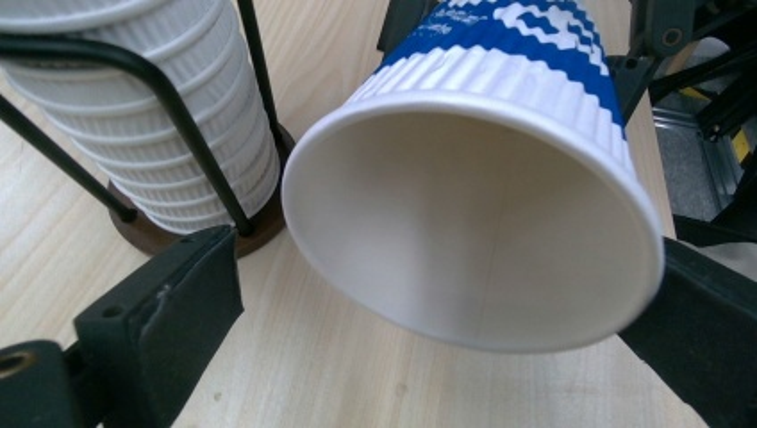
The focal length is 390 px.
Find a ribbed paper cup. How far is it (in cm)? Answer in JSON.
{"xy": [468, 211], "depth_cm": 11.0}
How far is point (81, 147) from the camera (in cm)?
14.8
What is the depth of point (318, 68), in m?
0.290
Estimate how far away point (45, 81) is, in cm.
11.3
